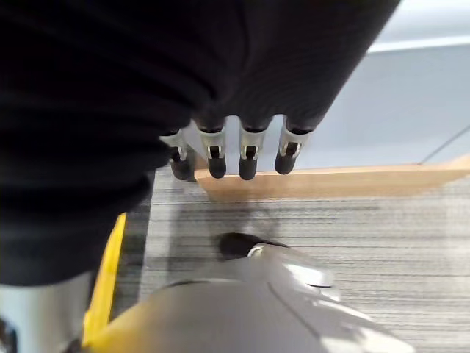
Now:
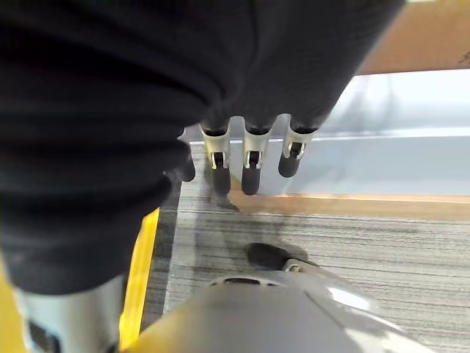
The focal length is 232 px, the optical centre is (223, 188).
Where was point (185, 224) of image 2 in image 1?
[159, 216]
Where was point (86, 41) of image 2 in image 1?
on the gripper
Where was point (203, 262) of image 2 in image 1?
[178, 252]
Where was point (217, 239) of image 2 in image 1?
[191, 229]
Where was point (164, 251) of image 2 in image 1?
[138, 245]
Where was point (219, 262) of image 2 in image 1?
[194, 252]
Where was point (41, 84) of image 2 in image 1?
on the gripper
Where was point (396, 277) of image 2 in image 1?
[361, 252]
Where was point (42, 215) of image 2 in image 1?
on the gripper
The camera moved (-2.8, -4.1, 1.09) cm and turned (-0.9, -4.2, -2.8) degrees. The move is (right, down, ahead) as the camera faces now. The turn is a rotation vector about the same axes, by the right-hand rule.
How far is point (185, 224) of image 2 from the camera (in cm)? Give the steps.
In image 1: (159, 216)
Lens distortion: small
Without the rotation = (159, 216) rotated by (0.9, 4.2, 2.8) degrees = (176, 209)
Shift in y = 209 - 224 = -15 px
Pixels from centre = 209 - 188 = 21 px
Depth = (focal length * move down - pixels from centre * move ahead) / shift = (232 * (-4.1) - 21 * 1.09) / (-15) = (-951.2 - 22.89) / (-15) = -974.09 / (-15) = 64.9 cm
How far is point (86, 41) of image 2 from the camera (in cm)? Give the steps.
In image 1: it moves with the camera, so can't triangulate
Estimated depth ≈ 4.5 cm
